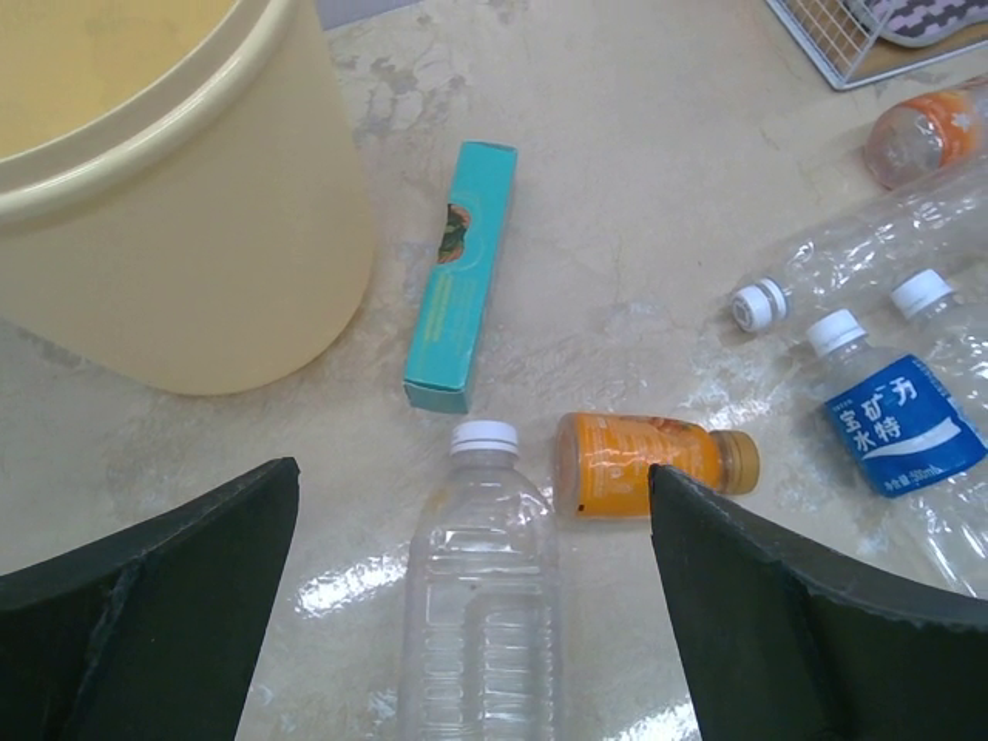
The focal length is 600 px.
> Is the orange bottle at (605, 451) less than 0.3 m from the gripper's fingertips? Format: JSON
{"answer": true}
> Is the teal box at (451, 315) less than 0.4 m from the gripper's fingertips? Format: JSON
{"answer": true}
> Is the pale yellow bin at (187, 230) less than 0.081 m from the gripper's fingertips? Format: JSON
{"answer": false}
